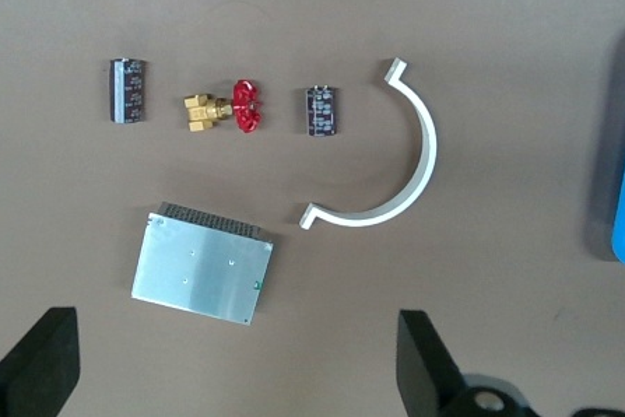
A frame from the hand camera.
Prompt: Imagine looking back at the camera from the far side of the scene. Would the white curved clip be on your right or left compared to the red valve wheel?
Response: Left.

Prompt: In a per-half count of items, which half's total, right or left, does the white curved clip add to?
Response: Right.

